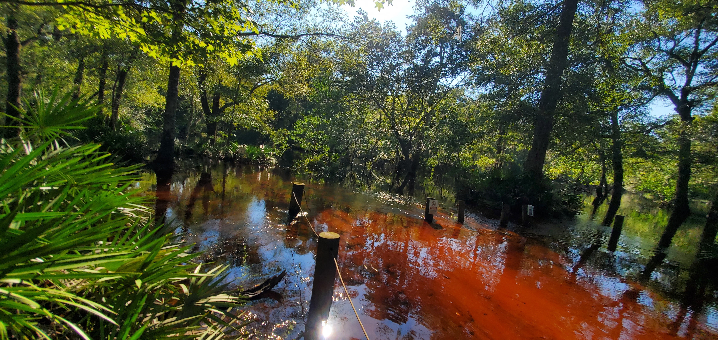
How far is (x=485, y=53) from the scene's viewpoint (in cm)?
1384

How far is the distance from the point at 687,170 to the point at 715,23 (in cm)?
732

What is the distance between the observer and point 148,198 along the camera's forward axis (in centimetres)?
316

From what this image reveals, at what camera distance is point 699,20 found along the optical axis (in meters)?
10.3

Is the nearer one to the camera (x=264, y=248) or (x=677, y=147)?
(x=264, y=248)

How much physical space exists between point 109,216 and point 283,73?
16.5 m

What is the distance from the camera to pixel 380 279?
14.8 ft

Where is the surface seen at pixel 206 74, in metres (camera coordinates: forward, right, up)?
(15.94, -8.89, 5.59)

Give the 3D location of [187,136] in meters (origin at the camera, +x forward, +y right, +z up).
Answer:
(19.47, -12.25, 2.40)

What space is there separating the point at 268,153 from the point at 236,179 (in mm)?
8679

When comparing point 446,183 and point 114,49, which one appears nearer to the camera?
point 114,49

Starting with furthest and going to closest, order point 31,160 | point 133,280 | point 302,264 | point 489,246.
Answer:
point 489,246 → point 302,264 → point 133,280 → point 31,160

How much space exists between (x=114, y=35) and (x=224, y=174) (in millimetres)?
6409

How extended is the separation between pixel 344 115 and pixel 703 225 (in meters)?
22.5

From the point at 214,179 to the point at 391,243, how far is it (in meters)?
8.38

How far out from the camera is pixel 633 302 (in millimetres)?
4762

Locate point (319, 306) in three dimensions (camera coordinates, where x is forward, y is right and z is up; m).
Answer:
(2.87, -0.42, -1.44)

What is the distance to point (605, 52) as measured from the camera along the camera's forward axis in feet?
38.8

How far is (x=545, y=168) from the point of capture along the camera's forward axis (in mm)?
29062

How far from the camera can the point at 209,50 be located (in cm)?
575

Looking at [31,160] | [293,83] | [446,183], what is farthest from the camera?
[446,183]

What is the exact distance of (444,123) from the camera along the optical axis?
16922 millimetres

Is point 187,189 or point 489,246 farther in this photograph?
point 187,189
